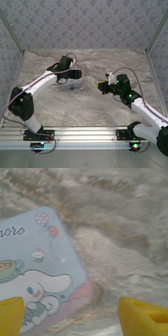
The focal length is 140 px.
is the tin lid located at [18, 270] on the gripper's right side
Answer yes or no.
no
Estimate the distance between the camera and the tin lid located at [18, 270].
approximately 14.9 centimetres
